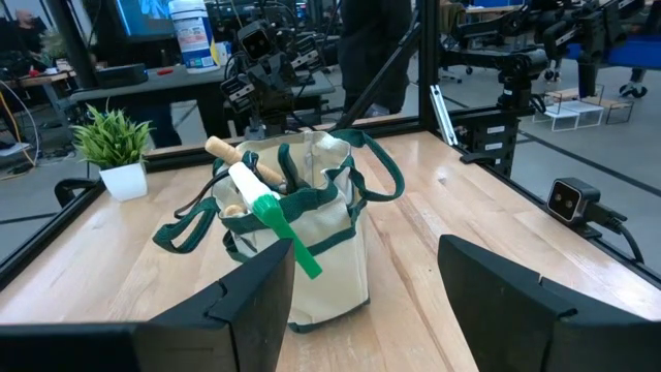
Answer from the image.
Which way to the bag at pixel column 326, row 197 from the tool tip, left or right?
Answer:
left
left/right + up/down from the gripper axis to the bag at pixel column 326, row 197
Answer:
left 0.02m / down 0.04m
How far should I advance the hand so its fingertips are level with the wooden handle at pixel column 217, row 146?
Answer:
approx. 0.23m
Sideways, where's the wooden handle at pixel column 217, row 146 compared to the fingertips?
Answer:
left 0.13m
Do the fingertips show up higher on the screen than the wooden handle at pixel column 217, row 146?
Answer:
no
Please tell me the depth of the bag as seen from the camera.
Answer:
approx. 0.25m
